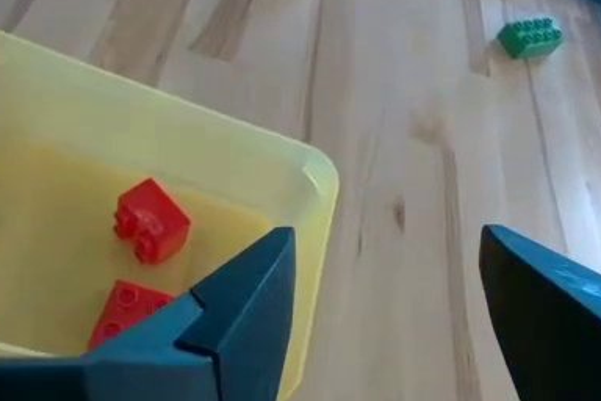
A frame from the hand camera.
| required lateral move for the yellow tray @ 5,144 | left |
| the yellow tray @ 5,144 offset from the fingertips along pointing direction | 0.156 m |
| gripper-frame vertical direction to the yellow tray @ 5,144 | down |
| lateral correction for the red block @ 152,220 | left |
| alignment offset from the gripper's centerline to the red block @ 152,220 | 0.107 m to the left, 0.054 m down |
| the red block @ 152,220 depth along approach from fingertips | 0.126 m |
